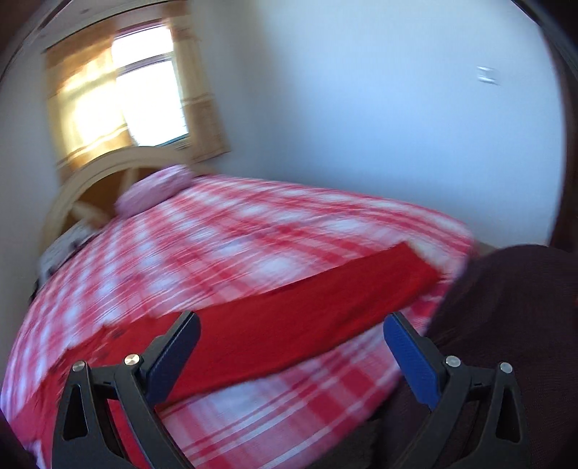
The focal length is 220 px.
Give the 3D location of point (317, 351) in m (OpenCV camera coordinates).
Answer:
(0.029, 0.115, 0.227)

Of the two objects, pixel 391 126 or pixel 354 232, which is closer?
pixel 354 232

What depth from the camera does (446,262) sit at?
0.306 metres

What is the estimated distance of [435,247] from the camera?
0.340m

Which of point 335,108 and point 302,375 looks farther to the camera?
point 335,108

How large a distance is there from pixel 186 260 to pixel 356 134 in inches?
49.72

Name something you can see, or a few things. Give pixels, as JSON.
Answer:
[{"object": "dark garment", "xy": [506, 307]}]

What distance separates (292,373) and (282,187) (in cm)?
72.3

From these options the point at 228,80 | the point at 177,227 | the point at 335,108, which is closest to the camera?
the point at 177,227

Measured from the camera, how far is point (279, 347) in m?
0.238

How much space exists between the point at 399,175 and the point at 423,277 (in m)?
1.107

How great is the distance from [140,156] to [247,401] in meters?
1.891

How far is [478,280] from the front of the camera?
26.1 centimetres

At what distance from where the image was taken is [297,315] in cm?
27.4

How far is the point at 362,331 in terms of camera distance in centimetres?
23.8

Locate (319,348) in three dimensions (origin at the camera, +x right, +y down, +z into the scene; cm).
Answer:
(3.2, 11.2, 23.0)

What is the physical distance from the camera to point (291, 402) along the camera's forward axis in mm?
185

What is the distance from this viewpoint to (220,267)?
42.2 centimetres
